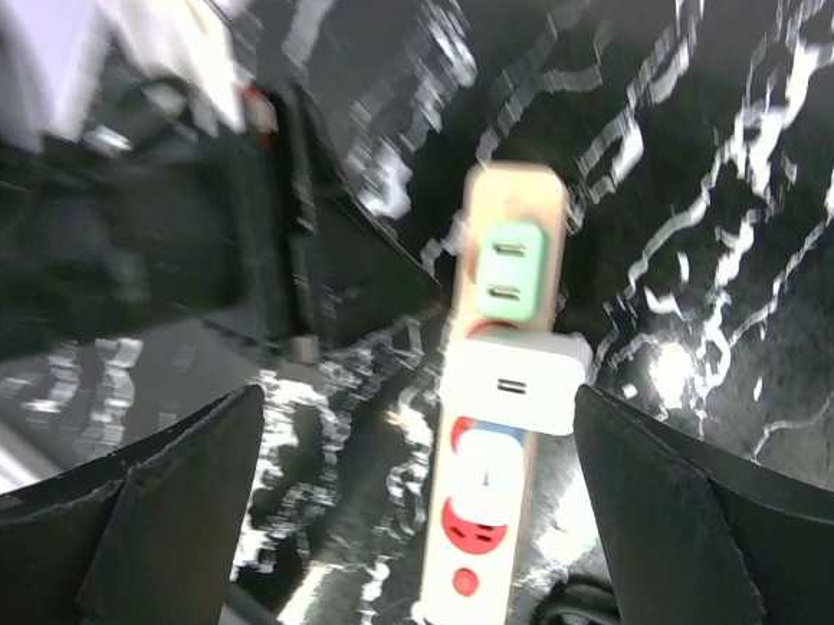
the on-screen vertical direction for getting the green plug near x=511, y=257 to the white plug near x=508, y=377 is down
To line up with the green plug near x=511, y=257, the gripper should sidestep right.
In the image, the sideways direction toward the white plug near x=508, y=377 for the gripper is right.
